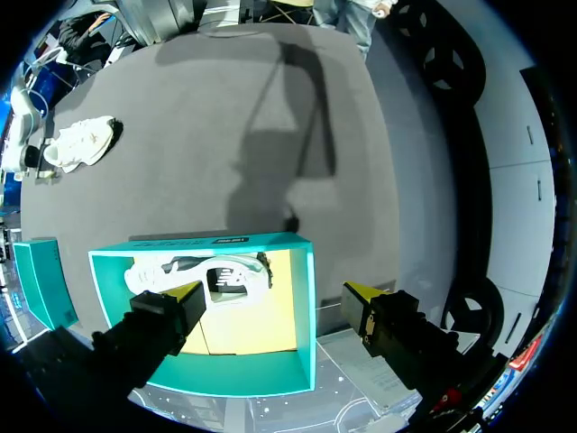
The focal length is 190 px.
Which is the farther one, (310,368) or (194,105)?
(194,105)

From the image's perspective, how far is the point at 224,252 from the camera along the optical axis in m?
0.223

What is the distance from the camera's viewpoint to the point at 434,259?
1195 millimetres

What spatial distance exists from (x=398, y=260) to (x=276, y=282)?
313 millimetres

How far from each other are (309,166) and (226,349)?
453 mm

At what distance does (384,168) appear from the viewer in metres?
0.404

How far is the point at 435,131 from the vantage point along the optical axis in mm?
1243

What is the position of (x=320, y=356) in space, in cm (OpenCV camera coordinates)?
(9.9, 36.2, 38.6)

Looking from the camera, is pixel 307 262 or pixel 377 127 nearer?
pixel 307 262

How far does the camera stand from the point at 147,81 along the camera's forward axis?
31.9 cm

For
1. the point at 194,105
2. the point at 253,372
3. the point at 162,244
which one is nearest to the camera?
the point at 162,244

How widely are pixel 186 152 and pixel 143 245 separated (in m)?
0.203

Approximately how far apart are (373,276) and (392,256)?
0.071 metres

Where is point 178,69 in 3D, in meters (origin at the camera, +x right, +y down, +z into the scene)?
(-0.267, -0.378, 0.330)

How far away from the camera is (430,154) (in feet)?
3.983

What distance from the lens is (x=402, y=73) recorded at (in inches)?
48.16

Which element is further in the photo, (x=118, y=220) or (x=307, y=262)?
(x=118, y=220)

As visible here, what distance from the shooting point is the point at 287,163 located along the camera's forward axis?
1.223 ft

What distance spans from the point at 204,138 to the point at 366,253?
0.433 m

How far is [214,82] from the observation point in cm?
34.6

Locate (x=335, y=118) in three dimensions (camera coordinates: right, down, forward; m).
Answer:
(0.123, -0.222, 0.385)

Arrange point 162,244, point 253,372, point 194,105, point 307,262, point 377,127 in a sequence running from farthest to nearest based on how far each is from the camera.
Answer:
point 377,127 > point 194,105 > point 253,372 > point 162,244 > point 307,262

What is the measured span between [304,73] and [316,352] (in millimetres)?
693
